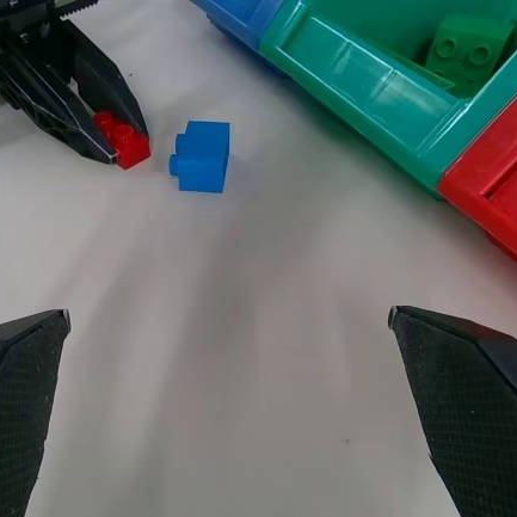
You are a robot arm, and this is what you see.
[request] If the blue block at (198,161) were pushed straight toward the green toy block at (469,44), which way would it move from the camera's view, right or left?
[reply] right
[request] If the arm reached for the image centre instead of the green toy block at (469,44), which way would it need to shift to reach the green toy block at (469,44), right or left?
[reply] right
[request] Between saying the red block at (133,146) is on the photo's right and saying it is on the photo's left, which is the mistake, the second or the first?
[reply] the first
